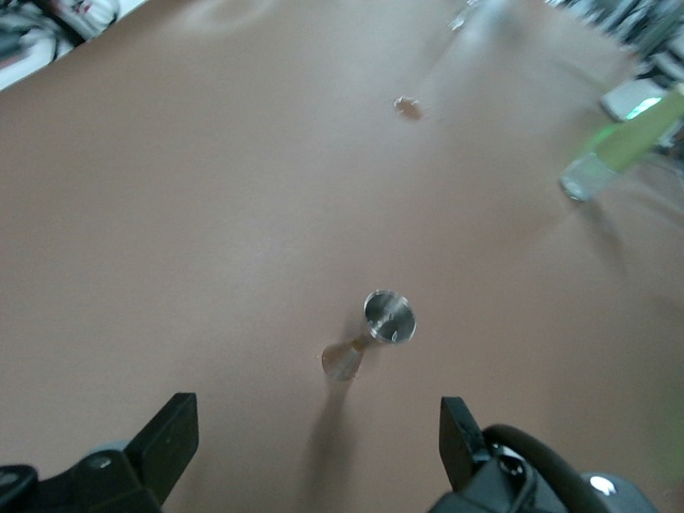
What distance separates point <97, 150> from the camera? Answer: 45.9 cm
Is point <290, 465> or point <95, 146> the nearer one? Answer: point <290, 465>
Next, the distance between point <467, 400> and point <418, 151>. Answer: 40.9 cm
